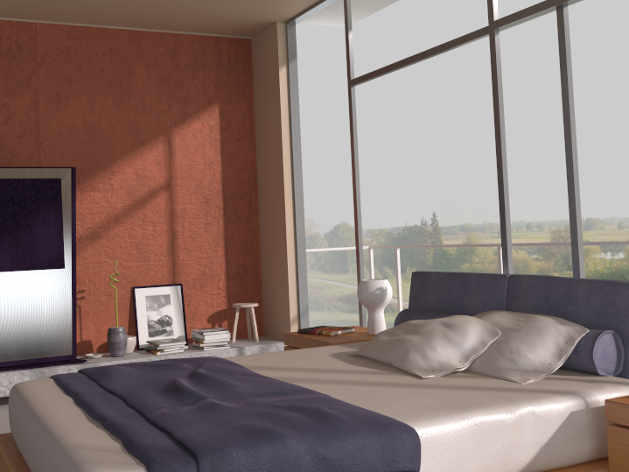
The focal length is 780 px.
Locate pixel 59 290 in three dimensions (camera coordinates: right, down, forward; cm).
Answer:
(-204, 43, 612)

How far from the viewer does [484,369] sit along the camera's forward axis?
340cm

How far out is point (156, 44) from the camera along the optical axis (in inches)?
276

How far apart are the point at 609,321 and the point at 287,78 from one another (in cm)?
426

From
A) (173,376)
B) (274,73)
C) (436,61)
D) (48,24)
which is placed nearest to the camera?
(173,376)

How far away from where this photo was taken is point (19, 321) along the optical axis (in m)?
5.96

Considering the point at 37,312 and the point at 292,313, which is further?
the point at 292,313

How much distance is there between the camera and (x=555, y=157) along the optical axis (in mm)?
22756

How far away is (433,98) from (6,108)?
1838 cm

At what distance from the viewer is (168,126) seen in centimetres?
704

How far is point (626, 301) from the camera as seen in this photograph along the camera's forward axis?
11.0ft

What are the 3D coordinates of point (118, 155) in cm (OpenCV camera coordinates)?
(-175, -72, 682)

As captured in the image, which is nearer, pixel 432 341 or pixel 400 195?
pixel 432 341

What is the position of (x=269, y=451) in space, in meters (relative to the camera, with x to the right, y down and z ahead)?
(-0.13, 0.64, 2.32)

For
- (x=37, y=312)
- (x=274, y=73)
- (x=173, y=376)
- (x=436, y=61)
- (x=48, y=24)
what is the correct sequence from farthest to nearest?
(x=436, y=61), (x=274, y=73), (x=48, y=24), (x=37, y=312), (x=173, y=376)

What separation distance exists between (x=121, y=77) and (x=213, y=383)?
4384 mm

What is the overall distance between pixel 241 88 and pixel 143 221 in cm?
161

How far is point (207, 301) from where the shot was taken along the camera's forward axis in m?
7.19

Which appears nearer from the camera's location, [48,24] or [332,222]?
[48,24]

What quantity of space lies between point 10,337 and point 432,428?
4.27m

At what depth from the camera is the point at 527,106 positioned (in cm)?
2290

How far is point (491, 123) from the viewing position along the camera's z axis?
23.1 metres

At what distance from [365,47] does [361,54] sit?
0.24 meters
